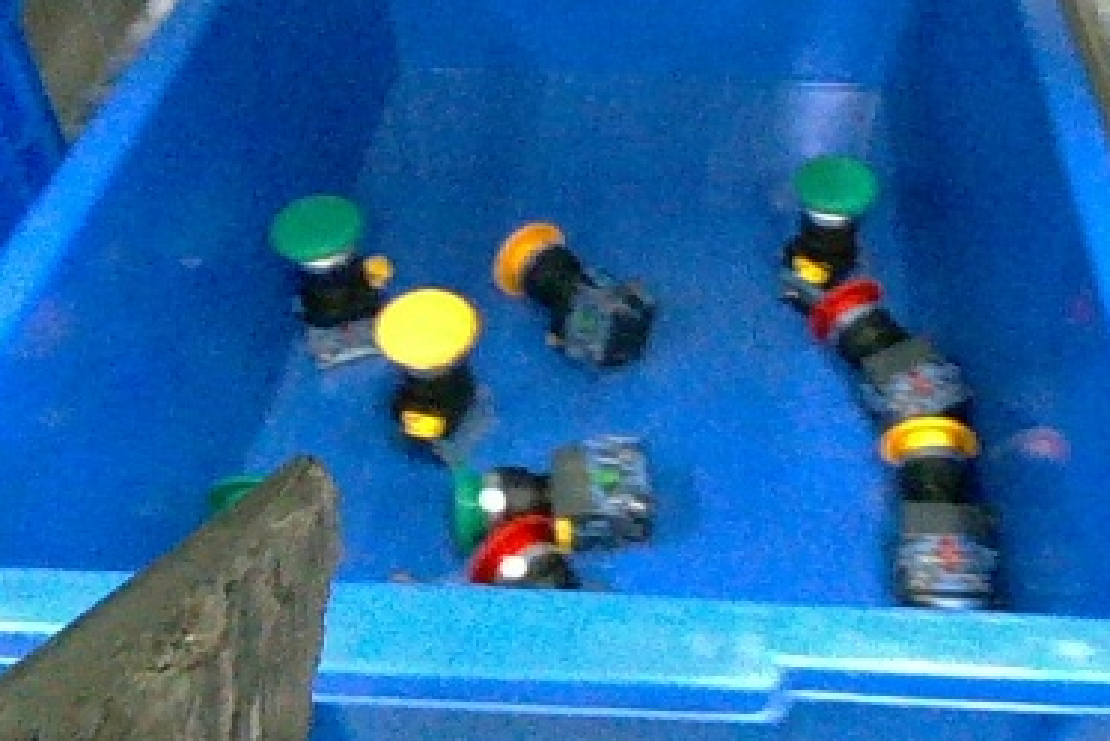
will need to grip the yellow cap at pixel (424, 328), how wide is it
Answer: Maybe 4.2 centimetres.
